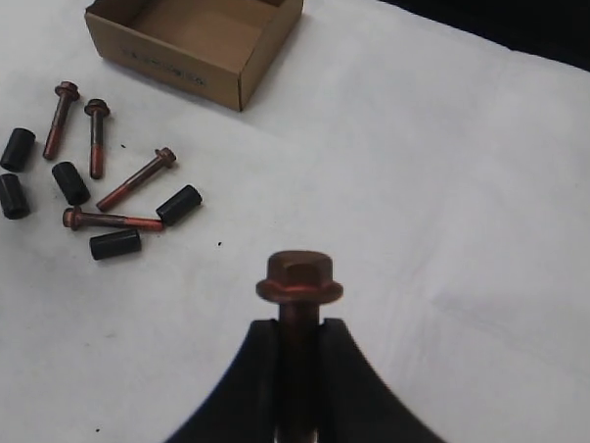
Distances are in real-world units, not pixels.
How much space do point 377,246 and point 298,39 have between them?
22.7 centimetres

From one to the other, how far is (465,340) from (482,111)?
8.62 inches

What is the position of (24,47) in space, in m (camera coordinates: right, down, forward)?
(-0.253, -0.163, 0.447)

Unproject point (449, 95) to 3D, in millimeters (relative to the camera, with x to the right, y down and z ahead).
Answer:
(149, -121, 459)

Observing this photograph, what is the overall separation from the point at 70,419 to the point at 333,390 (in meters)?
0.309

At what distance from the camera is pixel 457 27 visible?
523mm

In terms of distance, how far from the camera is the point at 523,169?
1.414 ft

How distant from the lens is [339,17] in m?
0.490

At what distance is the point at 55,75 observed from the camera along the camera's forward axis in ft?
1.429

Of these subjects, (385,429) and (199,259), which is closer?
(385,429)

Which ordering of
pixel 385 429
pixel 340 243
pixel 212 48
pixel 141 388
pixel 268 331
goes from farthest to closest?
pixel 212 48
pixel 340 243
pixel 141 388
pixel 268 331
pixel 385 429

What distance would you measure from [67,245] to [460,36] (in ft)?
1.382

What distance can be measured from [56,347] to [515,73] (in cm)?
47.3

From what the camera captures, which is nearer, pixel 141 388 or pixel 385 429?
pixel 385 429

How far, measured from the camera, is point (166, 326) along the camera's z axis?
35.4cm

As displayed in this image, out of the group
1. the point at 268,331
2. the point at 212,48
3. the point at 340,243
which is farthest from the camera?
the point at 212,48

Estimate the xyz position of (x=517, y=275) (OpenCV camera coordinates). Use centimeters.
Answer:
(17.9, 4.3, 39.0)

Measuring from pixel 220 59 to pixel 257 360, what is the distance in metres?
0.415

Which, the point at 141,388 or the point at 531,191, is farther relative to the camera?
the point at 531,191

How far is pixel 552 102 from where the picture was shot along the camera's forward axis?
18.27 inches

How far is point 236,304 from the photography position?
36.4cm

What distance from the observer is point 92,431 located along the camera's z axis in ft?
1.063

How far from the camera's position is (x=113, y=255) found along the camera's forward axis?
1.200 feet
